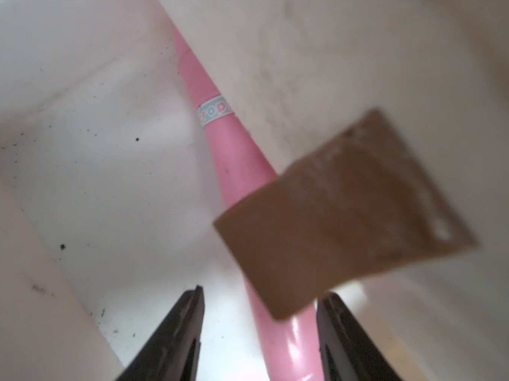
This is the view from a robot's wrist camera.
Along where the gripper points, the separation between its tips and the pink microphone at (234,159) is 2 in.
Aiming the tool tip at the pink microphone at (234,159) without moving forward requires 0 in left and 1 in up.
